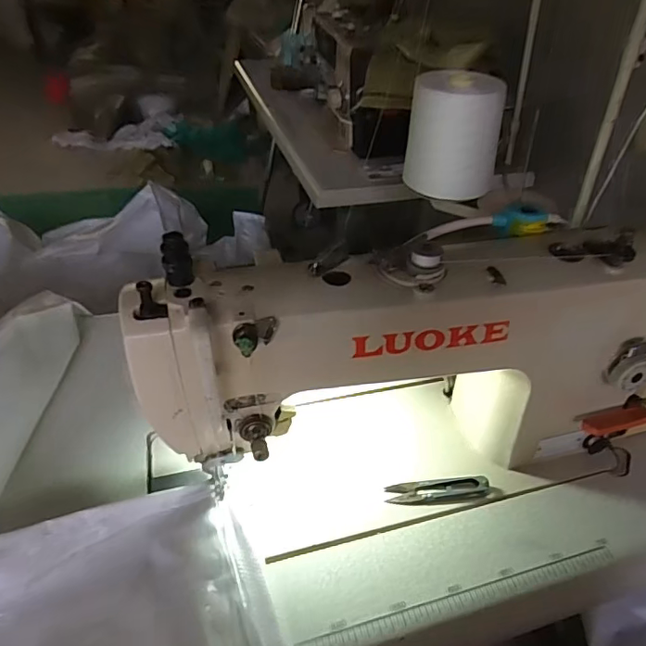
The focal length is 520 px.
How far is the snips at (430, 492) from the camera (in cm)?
50.7
